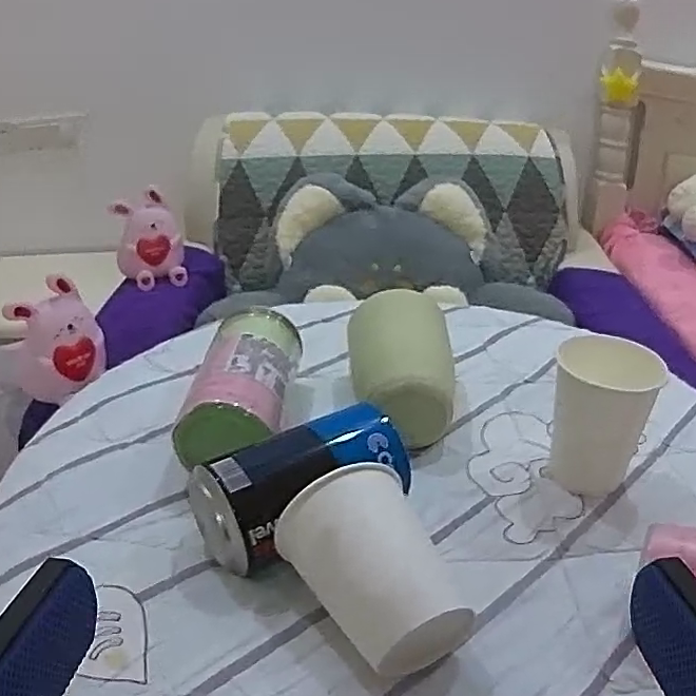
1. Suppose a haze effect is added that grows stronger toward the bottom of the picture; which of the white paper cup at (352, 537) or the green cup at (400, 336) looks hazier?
the white paper cup
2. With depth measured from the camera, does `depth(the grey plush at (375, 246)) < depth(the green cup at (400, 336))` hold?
no
